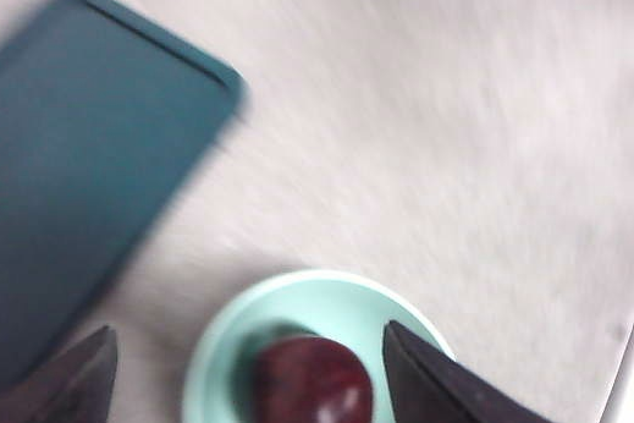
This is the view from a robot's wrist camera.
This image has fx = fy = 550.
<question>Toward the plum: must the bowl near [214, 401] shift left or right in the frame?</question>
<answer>Right.</answer>
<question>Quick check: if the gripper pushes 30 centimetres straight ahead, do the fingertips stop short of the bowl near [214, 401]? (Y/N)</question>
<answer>N.</answer>
